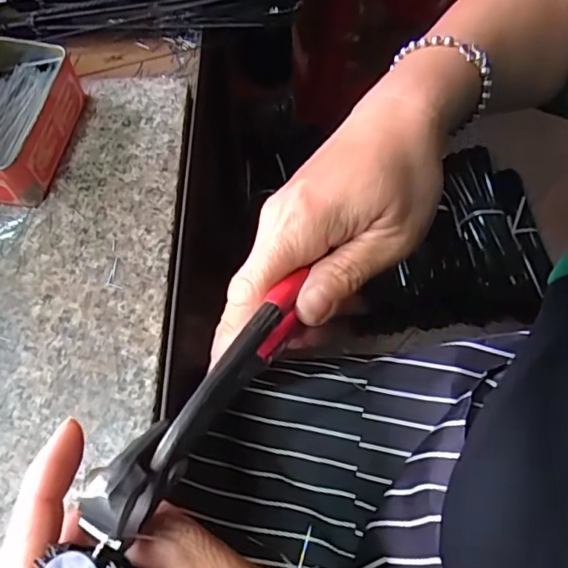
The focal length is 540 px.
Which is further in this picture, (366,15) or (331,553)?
(366,15)

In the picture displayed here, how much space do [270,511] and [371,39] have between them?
1.017 m

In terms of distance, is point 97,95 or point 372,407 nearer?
point 97,95

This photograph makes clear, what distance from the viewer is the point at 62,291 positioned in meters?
0.358

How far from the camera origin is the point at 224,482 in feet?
1.652

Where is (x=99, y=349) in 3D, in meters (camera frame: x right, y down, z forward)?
(-0.119, 0.042, 0.342)

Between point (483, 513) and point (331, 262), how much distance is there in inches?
8.03

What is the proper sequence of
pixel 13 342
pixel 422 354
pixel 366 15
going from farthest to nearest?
pixel 366 15, pixel 422 354, pixel 13 342

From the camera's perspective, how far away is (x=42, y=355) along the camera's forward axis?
1.113ft

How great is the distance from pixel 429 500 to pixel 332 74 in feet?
3.692

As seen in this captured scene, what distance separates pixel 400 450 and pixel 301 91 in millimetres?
1106

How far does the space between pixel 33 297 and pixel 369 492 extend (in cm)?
31.3

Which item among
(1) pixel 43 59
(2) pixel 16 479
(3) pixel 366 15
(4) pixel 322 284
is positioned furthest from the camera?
(3) pixel 366 15

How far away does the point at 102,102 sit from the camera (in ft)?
1.398

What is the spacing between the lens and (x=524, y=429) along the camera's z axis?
312 millimetres

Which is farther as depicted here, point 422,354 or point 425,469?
point 422,354

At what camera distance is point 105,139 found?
0.412 meters

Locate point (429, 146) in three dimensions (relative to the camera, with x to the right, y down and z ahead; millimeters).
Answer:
(64, -61, 237)

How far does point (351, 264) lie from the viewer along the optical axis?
21.7 cm

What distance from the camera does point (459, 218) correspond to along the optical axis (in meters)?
1.127

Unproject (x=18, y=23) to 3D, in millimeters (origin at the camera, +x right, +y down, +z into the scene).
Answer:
(-251, -247, 474)

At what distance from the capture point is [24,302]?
35.5cm

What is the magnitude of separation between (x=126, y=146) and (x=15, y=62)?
0.378 ft
